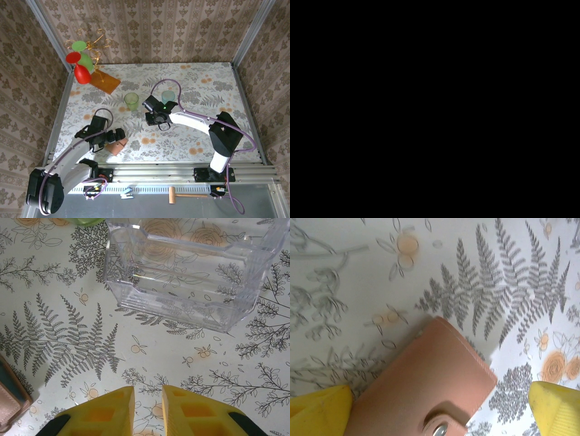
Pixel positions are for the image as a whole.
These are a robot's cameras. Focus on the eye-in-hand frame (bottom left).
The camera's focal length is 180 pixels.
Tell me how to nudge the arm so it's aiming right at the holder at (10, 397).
Left: 148 mm, down: 78 mm
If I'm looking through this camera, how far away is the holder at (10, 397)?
190 mm
